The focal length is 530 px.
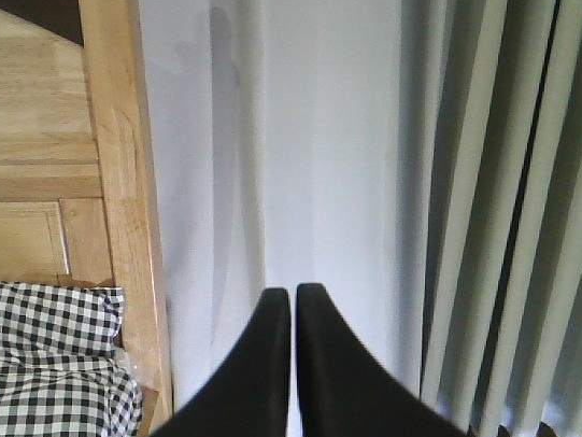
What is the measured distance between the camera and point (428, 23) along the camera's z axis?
0.869 m

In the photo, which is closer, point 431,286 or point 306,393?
point 306,393

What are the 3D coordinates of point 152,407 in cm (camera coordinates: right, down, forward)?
(-21.7, 29.5, 86.0)

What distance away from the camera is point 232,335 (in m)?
1.047

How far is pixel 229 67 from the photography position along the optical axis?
829 mm

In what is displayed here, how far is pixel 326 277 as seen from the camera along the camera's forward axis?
1004 millimetres

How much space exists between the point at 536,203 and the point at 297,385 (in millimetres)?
1007

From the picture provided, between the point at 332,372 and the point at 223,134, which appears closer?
the point at 332,372

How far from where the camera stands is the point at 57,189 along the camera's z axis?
765mm

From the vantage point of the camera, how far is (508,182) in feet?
3.141

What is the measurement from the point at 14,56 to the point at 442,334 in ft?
2.902

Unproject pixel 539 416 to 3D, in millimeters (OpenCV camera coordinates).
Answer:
(556, 441, 1236)

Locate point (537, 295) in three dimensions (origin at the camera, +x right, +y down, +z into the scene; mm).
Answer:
(508, 158, 1122)

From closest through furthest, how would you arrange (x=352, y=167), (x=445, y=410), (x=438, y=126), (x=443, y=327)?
(x=352, y=167), (x=438, y=126), (x=443, y=327), (x=445, y=410)

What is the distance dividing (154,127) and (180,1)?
0.199m

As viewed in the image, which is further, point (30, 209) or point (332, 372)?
point (30, 209)

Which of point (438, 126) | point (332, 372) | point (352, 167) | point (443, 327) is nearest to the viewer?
point (332, 372)

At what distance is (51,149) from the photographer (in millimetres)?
742

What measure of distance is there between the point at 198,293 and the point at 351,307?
0.294 m

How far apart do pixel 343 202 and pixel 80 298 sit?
455mm

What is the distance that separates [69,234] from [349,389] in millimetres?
788

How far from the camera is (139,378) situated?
865 millimetres

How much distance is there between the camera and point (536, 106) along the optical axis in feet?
3.085
